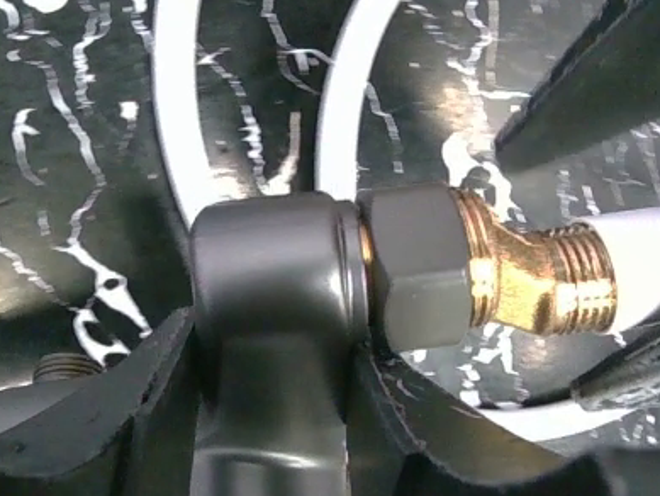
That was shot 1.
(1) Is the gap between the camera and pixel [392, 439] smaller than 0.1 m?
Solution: Yes.
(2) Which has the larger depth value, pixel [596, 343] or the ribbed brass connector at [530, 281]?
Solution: Pixel [596, 343].
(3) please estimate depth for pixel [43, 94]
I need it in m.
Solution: 0.233 m.
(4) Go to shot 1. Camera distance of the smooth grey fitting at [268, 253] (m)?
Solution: 0.106 m.
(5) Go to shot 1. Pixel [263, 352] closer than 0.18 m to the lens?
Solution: Yes.
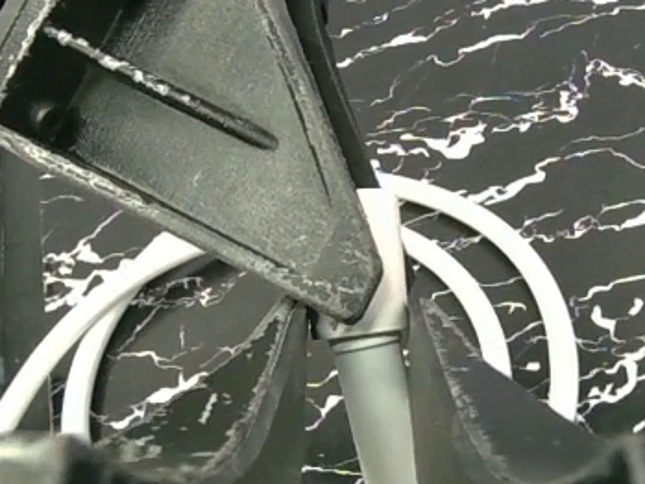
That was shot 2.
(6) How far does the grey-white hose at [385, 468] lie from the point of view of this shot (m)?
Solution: 0.141 m.
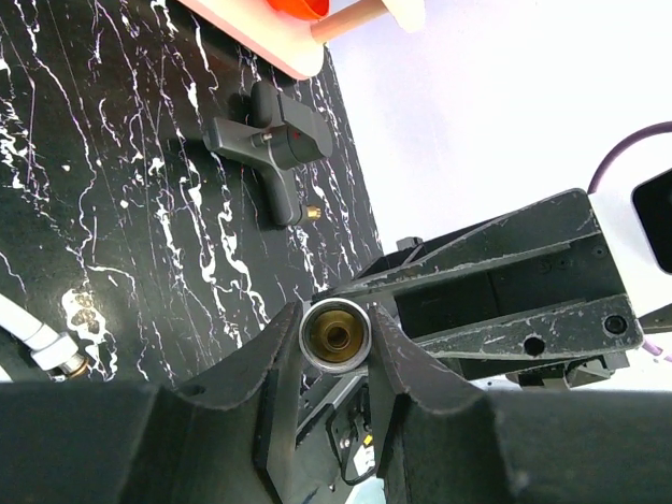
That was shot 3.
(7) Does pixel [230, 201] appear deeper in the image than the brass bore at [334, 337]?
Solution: Yes.
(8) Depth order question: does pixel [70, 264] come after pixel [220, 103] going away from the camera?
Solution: No.
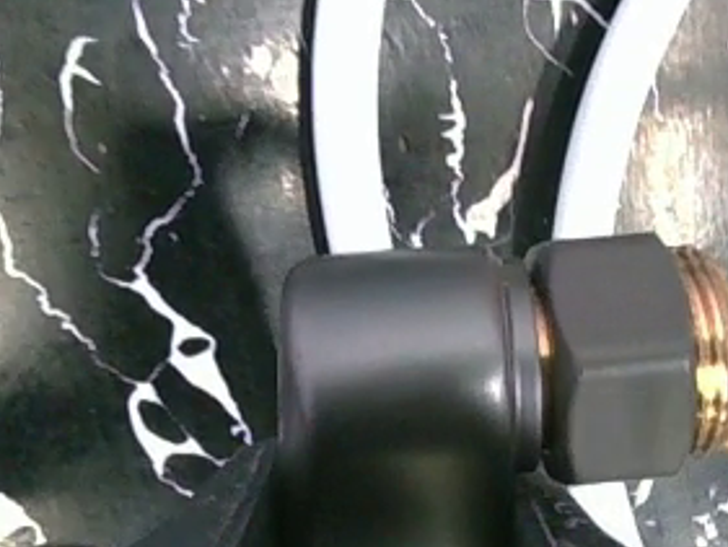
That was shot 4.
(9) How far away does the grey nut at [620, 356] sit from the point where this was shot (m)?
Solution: 0.103 m.
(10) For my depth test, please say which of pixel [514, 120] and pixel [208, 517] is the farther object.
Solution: Pixel [514, 120].
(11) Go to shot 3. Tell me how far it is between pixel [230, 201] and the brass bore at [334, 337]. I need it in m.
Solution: 0.351 m.
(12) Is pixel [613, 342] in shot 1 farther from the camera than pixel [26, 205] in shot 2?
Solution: No.
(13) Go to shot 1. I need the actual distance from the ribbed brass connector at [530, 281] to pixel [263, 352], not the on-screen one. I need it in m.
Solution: 0.047 m.
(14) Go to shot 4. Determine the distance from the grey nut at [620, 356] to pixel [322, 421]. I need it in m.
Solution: 0.032 m.
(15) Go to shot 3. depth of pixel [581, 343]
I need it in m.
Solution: 0.165 m.
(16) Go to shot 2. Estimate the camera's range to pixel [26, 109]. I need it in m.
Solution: 0.142 m.
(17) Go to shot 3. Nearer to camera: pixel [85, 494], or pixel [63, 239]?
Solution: Pixel [85, 494].
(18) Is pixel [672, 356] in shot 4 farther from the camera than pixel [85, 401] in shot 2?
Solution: No.
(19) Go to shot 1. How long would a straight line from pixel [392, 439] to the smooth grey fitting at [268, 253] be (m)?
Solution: 0.036 m.
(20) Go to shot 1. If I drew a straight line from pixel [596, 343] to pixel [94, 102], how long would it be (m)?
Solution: 0.247 m.
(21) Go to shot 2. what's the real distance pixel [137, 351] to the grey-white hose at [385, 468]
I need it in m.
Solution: 0.317 m.
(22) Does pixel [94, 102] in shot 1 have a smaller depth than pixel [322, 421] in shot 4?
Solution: No.
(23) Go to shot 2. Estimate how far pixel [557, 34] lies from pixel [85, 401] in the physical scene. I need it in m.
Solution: 0.417 m.
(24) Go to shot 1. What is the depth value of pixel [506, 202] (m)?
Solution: 0.298 m.
